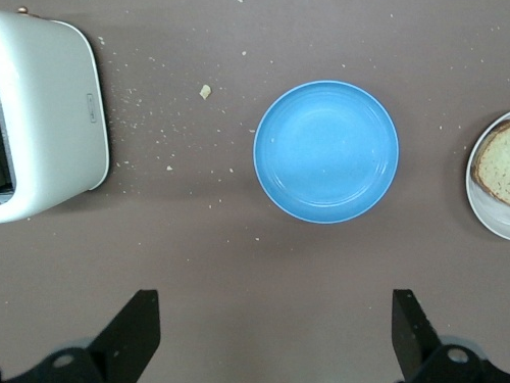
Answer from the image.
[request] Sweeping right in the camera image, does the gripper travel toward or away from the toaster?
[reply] away from
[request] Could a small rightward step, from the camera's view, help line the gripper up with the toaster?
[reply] no
